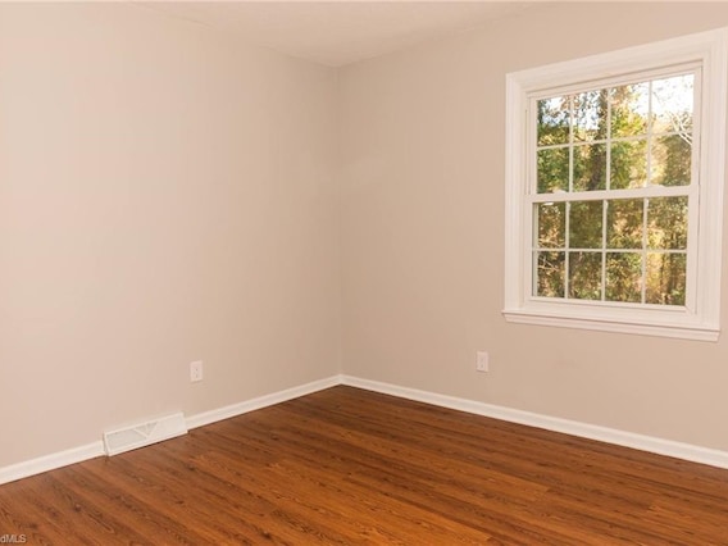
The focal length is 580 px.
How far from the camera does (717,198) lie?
9.09ft

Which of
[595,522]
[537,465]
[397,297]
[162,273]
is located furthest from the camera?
[397,297]

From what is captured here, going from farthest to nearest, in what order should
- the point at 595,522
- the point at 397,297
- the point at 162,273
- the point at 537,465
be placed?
the point at 397,297
the point at 162,273
the point at 537,465
the point at 595,522

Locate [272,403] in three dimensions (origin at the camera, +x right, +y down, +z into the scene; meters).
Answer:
(-0.64, 0.91, 4.07)

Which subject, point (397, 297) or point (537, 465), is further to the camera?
point (397, 297)

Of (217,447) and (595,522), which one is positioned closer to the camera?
(595,522)

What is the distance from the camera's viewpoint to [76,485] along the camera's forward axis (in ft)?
9.16

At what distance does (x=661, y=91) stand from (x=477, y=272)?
1.46m

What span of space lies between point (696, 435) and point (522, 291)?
1217mm

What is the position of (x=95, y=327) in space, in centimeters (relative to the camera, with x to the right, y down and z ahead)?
(-145, 29, 316)

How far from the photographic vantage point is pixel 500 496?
2.56 metres

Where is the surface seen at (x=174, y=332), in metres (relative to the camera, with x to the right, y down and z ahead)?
(-1.14, 0.36, 3.53)

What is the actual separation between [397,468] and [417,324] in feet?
4.43

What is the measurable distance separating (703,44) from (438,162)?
1.64 meters

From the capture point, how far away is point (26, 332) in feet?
9.53

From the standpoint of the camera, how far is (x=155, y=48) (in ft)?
11.0

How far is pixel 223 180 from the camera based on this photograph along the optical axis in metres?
3.73

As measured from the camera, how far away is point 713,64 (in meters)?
2.75

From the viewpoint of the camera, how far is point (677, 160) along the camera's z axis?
2.98 m

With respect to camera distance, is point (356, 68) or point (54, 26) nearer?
point (54, 26)

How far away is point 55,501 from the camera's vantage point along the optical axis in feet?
8.60

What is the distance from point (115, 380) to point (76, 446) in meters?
0.39

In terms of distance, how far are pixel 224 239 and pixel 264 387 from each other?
108 centimetres
